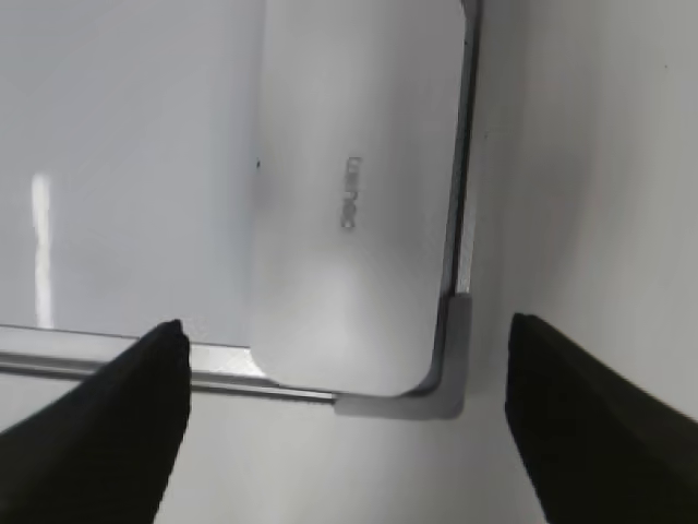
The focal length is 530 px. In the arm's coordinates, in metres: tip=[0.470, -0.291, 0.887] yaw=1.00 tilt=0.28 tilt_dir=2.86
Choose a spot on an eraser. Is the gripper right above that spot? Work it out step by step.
Eraser: at (356, 198)
Going straight down, the gripper lands at: (357, 288)
Offset right in the picture ~ -0.001 m
Offset up in the picture ~ 0.031 m
Picture right, in the arm's axes = (cos(yaw), sin(yaw)) = (cos(1.00), sin(1.00)) = (0.540, 0.841)
Picture up, in the arm's axes = (-sin(yaw), cos(yaw)) = (-0.841, 0.540)
Move = offset right * picture right + offset up * picture up = -0.001 * (0.540, 0.841) + 0.031 * (-0.841, 0.540) = (-0.027, 0.016) m
New position = tip + move = (0.470, -0.291) + (-0.027, 0.016) = (0.443, -0.275) m
Length of the move = sqrt((-0.027)**2 + 0.016**2) = 0.031 m
Lined up (within 0.02 m)? 0.031 >= 0.02, so no
